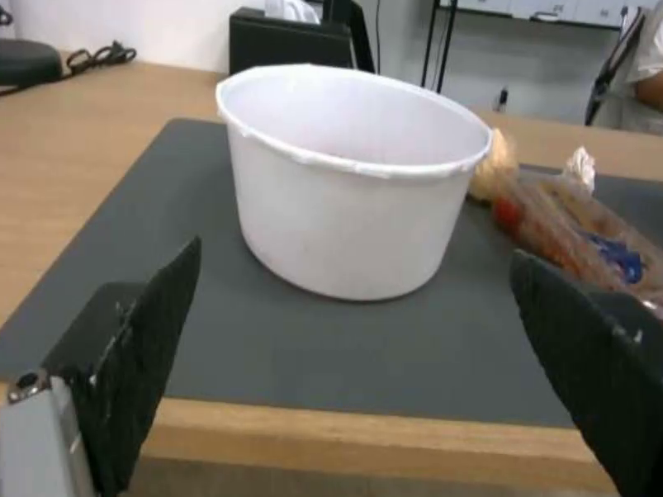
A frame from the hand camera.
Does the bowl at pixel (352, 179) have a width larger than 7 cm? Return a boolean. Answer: True
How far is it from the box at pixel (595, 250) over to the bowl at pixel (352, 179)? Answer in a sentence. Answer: The distance is about 23.0 cm.
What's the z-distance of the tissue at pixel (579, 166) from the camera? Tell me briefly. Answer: 50.6 cm, roughly.
